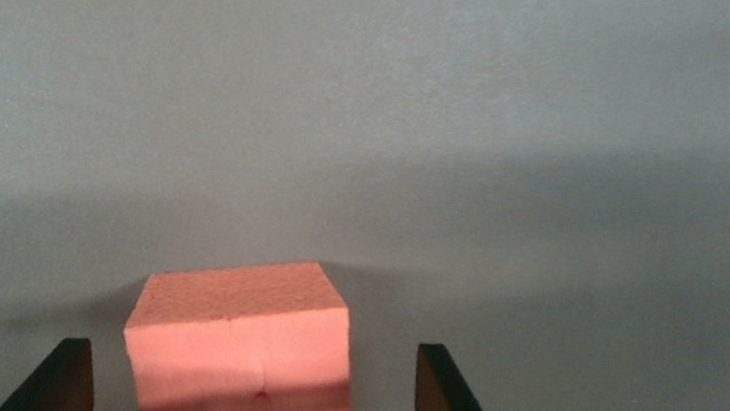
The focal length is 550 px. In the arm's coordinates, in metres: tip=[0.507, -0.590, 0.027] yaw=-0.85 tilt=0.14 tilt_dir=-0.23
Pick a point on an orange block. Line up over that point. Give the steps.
Orange block: at (243, 381)
Where the gripper would land: (255, 375)
Gap right in the image ≈ -0.004 m
Gap up in the image ≈ 0.008 m
Image right, in the arm's axes = (cos(yaw), sin(yaw)) = (cos(-0.85), sin(-0.85)) = (0.660, -0.751)
Image up, in the arm's axes = (-sin(yaw), cos(yaw)) = (0.751, 0.660)
Move = gap right × image right + gap up × image up = -0.004 × (0.660, -0.751) + 0.008 × (0.751, 0.660) = (0.003, 0.008) m
New position = tip + move = (0.507, -0.590) + (0.003, 0.008) = (0.510, -0.582) m
Distance to move = √(0.003² + 0.008²) = 0.009 m
Lined up already (within 0.02 m)? 0.009 < 0.02, so yes
